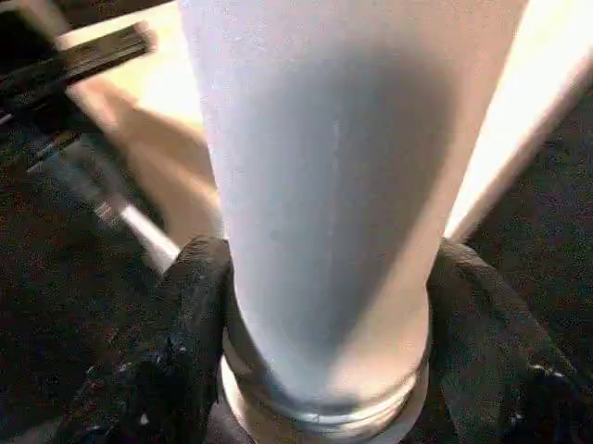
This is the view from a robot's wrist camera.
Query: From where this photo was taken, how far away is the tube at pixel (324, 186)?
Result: About 5.1 cm.
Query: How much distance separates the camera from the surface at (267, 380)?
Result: Somewhere near 8.3 cm.
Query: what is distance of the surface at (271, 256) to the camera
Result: Estimated at 6.2 cm.
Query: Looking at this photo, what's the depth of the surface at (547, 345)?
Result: 6.3 cm or so.
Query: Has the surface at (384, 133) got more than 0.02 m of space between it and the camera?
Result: yes
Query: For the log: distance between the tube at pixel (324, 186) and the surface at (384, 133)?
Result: roughly 1.1 cm
